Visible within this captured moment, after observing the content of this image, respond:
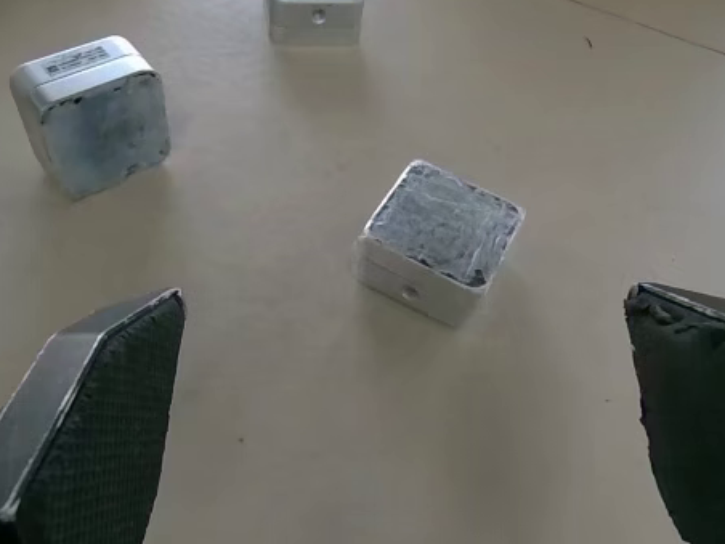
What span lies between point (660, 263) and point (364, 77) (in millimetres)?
141

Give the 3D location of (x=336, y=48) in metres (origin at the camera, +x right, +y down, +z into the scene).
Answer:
(-0.012, -0.102, 0.286)

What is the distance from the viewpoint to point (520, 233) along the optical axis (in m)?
0.226

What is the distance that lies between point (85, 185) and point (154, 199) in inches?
0.93

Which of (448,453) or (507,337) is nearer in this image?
(448,453)

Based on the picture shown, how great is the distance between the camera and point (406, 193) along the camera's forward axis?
0.203 meters

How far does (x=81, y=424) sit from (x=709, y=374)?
0.073 m

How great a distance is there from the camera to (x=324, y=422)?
0.563 ft

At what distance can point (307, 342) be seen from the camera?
18.9 cm

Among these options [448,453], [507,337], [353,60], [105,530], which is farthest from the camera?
[353,60]

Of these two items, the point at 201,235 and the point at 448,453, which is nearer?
the point at 448,453

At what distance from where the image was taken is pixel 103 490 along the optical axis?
6.9 cm

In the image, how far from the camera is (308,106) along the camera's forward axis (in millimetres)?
259

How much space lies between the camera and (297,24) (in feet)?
0.915

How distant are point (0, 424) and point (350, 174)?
0.185 meters

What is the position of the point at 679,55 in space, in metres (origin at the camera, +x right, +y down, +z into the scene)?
(0.160, -0.110, 0.320)

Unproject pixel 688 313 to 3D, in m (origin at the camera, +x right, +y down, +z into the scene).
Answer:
(0.043, 0.006, 0.084)

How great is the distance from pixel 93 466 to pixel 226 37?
0.822 ft

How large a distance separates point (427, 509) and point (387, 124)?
157mm

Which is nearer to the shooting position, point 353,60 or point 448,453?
point 448,453

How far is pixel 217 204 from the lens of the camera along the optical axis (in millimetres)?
221

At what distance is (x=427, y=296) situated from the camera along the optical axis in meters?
0.193

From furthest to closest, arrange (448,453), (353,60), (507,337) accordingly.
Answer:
(353,60) > (507,337) > (448,453)
